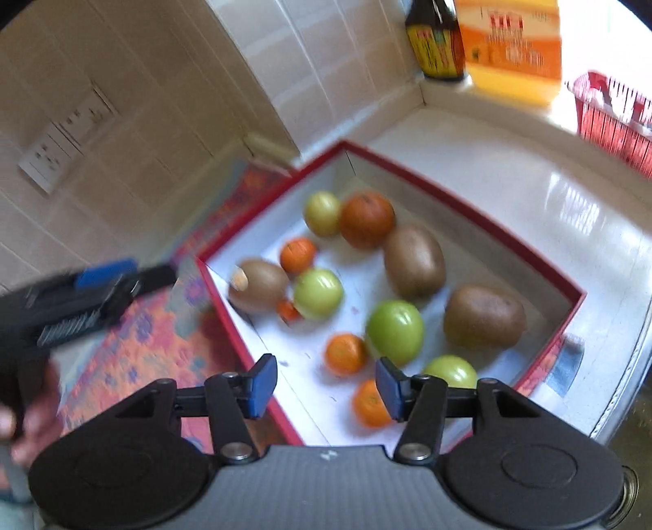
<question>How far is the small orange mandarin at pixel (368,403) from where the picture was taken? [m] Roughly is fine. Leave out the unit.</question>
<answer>0.22</answer>
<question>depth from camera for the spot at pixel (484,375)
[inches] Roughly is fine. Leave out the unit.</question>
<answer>9</answer>
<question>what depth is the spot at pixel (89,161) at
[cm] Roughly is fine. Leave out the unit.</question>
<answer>34</answer>
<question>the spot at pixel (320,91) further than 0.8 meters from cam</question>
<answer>no</answer>
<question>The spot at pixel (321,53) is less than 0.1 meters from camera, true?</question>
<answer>no</answer>
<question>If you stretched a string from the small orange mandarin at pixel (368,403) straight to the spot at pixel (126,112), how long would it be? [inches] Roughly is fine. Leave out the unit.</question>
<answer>20</answer>
